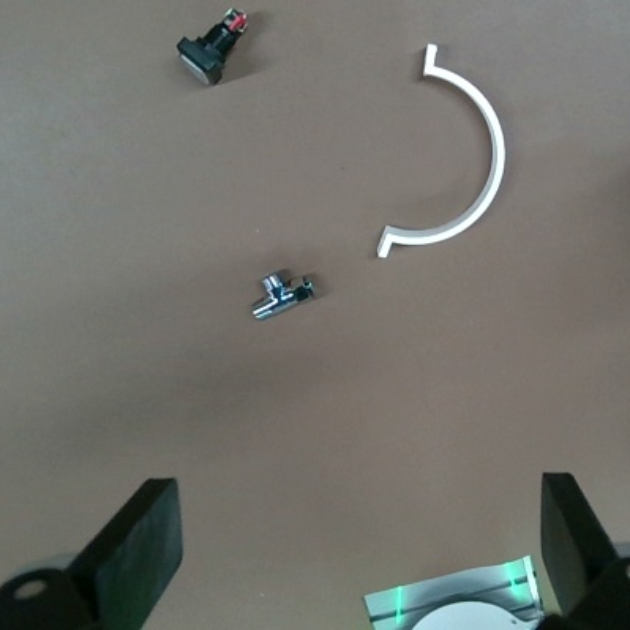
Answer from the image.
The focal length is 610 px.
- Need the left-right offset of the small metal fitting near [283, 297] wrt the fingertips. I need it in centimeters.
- 10 cm to the left
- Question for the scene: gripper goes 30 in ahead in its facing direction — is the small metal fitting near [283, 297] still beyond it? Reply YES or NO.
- NO
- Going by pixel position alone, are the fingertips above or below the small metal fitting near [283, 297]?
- below
